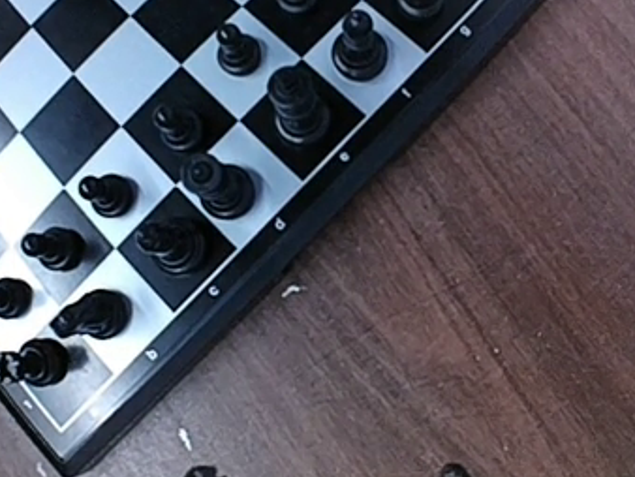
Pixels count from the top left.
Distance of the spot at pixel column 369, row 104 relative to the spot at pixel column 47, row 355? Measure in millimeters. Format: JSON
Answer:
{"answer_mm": 144}
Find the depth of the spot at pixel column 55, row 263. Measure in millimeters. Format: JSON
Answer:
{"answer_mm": 215}
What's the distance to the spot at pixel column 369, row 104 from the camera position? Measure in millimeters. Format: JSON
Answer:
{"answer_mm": 216}
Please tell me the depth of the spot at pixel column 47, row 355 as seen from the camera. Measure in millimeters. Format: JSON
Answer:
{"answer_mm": 211}
